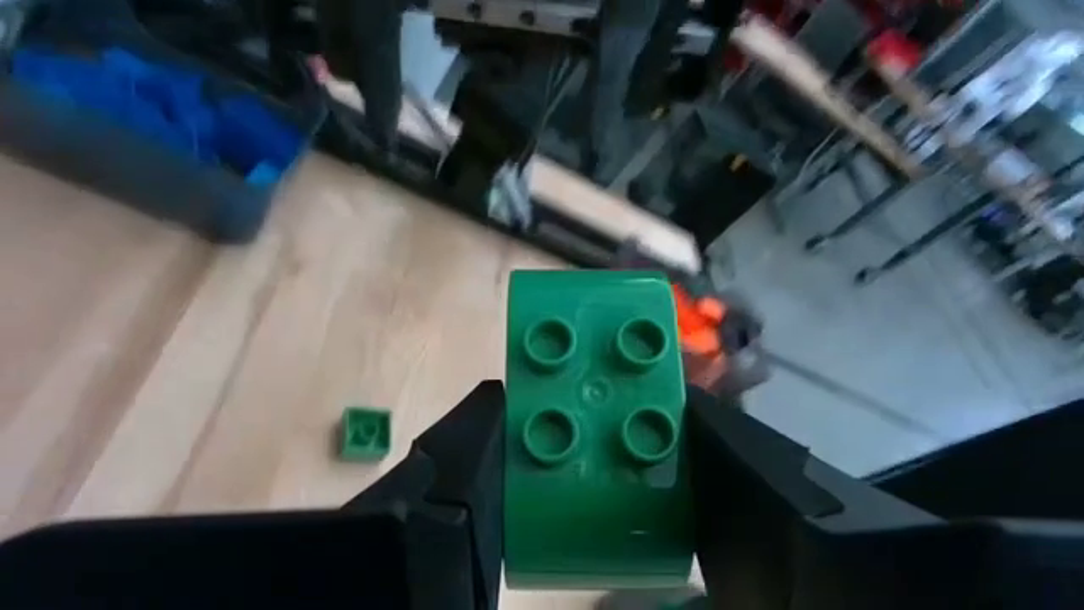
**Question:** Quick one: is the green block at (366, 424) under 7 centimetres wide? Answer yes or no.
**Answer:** Yes.

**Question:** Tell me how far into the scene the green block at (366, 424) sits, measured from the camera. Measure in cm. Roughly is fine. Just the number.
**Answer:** 40

